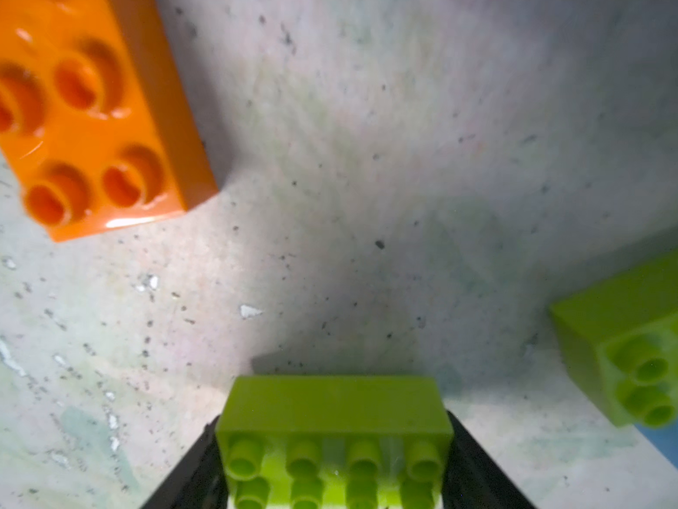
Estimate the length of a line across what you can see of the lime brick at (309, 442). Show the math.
Actual size ≈ 6.3 cm
Endpoints: (217, 442), (451, 442)
Size in pixels = 451 - 217 = 234 px
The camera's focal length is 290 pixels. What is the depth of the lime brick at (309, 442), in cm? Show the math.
Distance = focal length × actual size / size in pixels = 290 × 6.3 / 234 = 7.8 cm
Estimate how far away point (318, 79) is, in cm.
6.8
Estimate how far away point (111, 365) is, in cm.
10.0
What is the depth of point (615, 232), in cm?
8.0
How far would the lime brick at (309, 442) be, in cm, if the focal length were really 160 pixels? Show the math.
Distance = focal length × actual size / size in pixels = 160 × 6.3 / 234 = 4.3 cm
